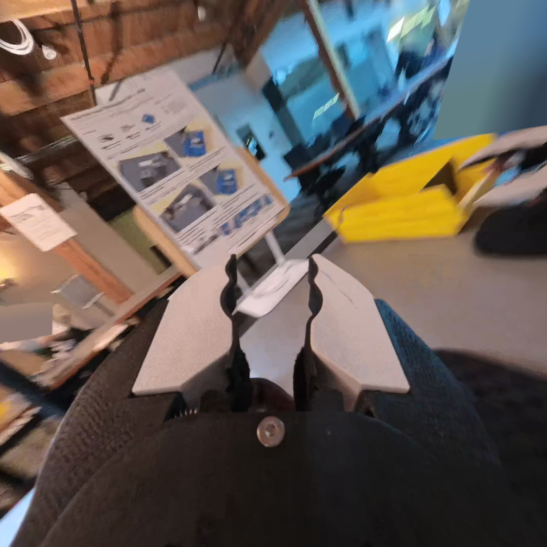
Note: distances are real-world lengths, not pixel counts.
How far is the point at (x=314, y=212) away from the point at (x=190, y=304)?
Just about 3.69 meters.
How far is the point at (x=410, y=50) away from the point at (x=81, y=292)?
Just about 6.91 meters.
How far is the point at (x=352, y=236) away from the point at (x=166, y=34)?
Just about 5.12 meters.
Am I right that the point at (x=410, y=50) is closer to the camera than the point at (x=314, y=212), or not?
no
